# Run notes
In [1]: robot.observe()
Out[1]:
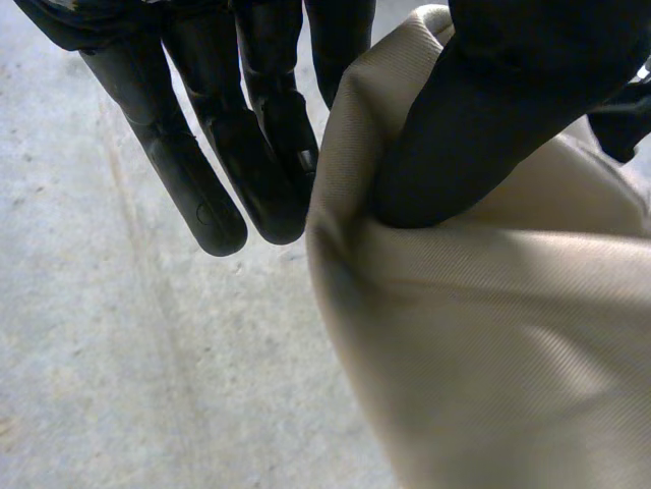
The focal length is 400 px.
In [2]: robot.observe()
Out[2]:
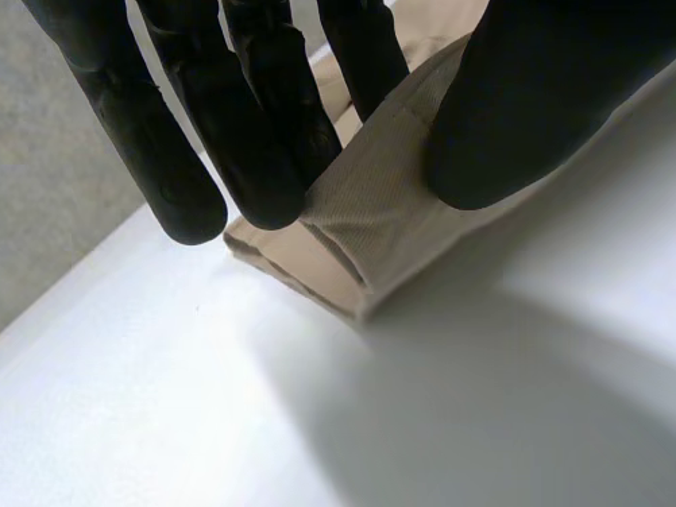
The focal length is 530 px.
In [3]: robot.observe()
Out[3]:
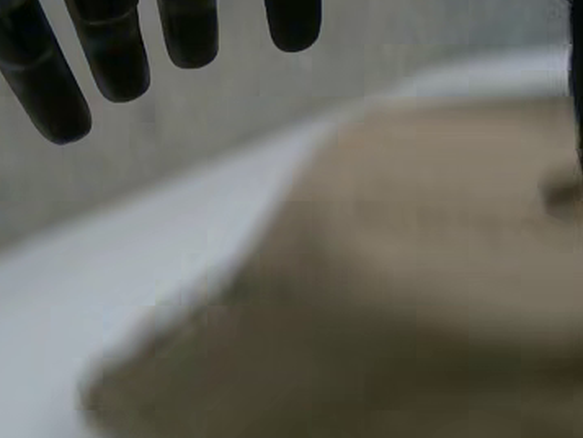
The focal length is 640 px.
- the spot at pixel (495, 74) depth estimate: 0.822 m.
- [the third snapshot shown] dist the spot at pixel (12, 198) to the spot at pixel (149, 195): 0.125 m.
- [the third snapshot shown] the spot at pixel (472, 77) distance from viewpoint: 0.815 m.
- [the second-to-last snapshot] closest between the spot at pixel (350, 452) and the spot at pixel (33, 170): The spot at pixel (350, 452).
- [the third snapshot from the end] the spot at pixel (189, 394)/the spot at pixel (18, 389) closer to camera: The spot at pixel (18, 389).
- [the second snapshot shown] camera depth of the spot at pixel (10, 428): 0.376 m.
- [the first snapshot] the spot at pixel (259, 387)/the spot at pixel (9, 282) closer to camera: The spot at pixel (9, 282).
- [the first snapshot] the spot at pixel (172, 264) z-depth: 0.793 m.
